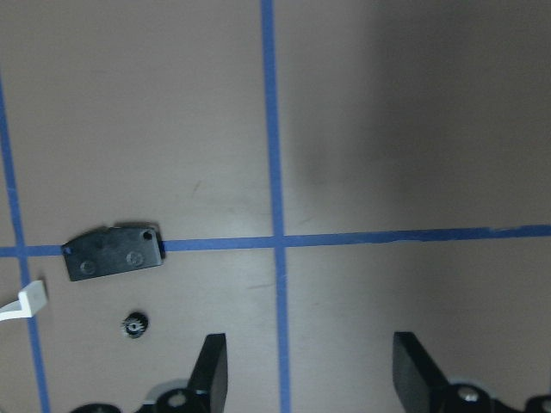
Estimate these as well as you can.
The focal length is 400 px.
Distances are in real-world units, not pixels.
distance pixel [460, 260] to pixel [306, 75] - 201 mm
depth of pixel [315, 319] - 359 mm
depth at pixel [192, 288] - 363 mm
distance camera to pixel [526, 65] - 307 mm
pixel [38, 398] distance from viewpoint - 396 mm
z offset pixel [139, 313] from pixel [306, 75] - 50 mm
